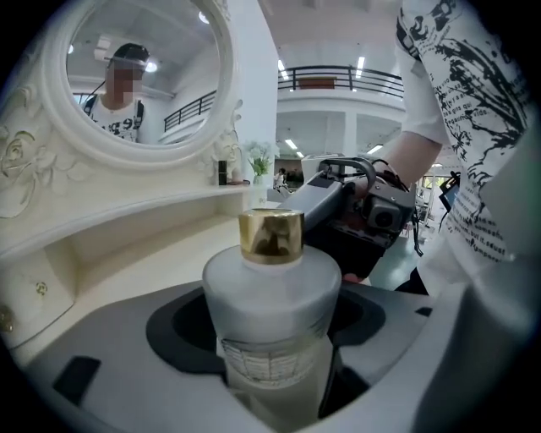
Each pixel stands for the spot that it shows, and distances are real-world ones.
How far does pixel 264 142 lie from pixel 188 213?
1.305 feet

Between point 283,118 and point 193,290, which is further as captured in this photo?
point 283,118

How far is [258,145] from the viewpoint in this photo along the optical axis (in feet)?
1.555

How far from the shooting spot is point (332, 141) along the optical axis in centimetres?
330.6

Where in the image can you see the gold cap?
(271, 236)

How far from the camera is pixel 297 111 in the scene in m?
2.304

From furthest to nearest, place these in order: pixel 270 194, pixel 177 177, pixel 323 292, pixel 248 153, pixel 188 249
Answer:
pixel 270 194 → pixel 248 153 → pixel 177 177 → pixel 188 249 → pixel 323 292

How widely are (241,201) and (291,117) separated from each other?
3356 mm

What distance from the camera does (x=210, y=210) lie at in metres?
0.382

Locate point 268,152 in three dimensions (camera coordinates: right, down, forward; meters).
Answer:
(-0.006, -0.266, 0.495)

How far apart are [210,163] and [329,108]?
300.9 centimetres

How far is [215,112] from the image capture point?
0.322 metres

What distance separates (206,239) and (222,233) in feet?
0.129

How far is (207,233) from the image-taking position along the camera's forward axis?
0.260 m

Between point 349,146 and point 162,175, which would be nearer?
point 162,175

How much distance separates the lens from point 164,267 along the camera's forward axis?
0.146m

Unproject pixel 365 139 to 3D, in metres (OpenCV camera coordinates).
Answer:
(2.900, -2.330, 2.974)

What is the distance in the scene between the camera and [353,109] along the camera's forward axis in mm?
1836
